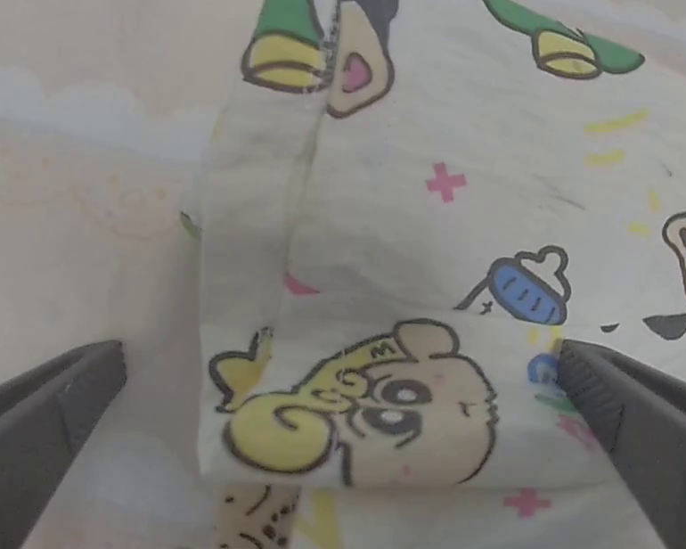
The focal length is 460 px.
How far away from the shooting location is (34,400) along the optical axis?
0.231 feet

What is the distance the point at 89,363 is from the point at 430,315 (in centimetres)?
6.7

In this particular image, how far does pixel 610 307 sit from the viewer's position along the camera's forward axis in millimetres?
107

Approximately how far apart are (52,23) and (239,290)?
0.302 ft

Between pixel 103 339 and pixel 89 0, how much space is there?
94mm

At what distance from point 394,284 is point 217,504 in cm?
5.6

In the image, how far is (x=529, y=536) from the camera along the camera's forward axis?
93mm

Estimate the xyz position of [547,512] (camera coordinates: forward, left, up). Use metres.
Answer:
(0.095, -0.043, -0.054)

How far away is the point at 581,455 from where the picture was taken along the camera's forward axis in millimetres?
93

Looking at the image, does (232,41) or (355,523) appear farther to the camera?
(232,41)

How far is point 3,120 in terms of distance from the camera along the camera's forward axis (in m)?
0.09

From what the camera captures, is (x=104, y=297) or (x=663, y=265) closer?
(x=104, y=297)

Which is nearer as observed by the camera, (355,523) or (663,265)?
(355,523)

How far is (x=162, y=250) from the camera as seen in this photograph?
95 millimetres

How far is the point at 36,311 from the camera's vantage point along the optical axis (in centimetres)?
8.8

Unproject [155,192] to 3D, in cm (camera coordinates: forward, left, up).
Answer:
(9.8, 4.2, 1.7)

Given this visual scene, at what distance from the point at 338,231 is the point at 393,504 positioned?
56mm

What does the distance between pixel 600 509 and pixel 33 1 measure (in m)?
0.20

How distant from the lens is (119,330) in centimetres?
9.0

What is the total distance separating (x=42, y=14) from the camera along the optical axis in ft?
0.33

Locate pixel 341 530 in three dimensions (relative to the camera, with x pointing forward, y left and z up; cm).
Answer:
(8.8, 0.0, -5.0)
